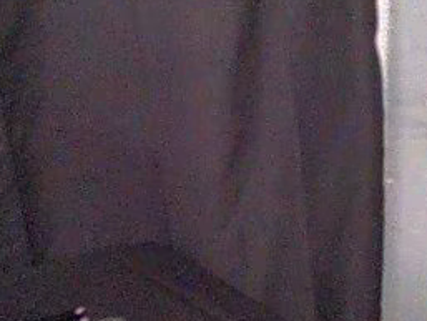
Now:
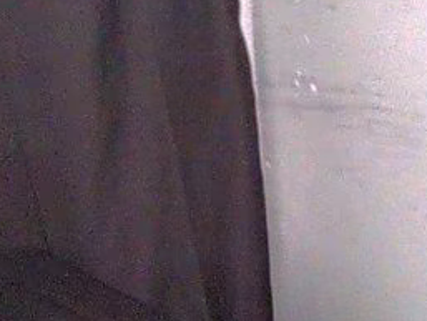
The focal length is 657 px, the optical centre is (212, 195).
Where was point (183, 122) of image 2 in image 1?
[310, 132]
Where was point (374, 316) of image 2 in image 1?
out of view
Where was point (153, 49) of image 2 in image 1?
[288, 60]
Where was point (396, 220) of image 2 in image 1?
out of view
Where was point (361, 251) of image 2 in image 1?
out of view
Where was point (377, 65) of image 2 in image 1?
out of view
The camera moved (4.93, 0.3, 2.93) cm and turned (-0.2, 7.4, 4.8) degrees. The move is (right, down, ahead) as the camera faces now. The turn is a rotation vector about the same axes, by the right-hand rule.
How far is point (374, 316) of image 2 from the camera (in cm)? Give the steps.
In image 1: out of view, so can't triangulate
Estimated depth ~ 84.6 cm
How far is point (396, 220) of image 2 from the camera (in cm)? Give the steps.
In image 1: out of view, so can't triangulate
Estimated depth ~ 78.0 cm
